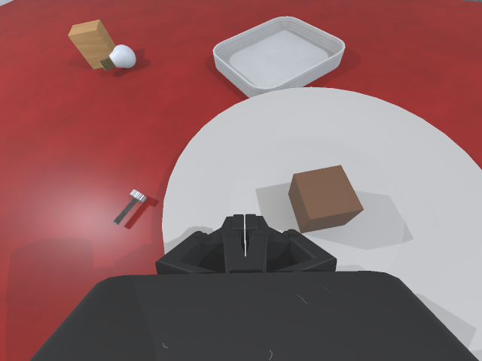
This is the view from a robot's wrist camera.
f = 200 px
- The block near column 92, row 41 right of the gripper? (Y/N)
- N
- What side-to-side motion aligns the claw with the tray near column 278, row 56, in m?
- 0.051 m to the right
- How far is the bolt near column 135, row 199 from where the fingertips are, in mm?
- roughly 122 mm
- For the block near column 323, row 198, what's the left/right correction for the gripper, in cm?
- 5.4 cm to the right
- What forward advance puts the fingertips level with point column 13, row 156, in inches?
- roughly 5.3 in
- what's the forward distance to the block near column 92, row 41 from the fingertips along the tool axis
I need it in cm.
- roughly 23.7 cm
